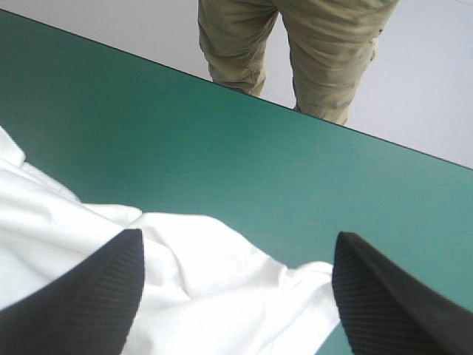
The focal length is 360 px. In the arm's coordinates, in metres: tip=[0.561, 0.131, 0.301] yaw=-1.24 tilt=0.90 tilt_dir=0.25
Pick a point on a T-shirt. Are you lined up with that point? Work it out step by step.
T-shirt: at (208, 296)
Where the gripper would land if lowered straight down: (209, 324)
Gap right in the picture: about -0.003 m
Gap up in the picture: about 0.019 m
Picture right, in the arm's axes = (cos(yaw), sin(yaw)) = (cos(-1.24), sin(-1.24)) = (0.325, -0.946)
Picture up, in the arm's axes = (-sin(yaw), cos(yaw)) = (0.946, 0.325)
Move = gap right * picture right + gap up * picture up = -0.003 * (0.325, -0.946) + 0.019 * (0.946, 0.325) = (0.017, 0.009) m
New position = tip + move = (0.561, 0.131) + (0.017, 0.009) = (0.578, 0.140) m
Length of the move = sqrt(0.017^2 + 0.009^2) = 0.019 m
Lined up (within 0.02 m)? 0.019 < 0.02, so yes
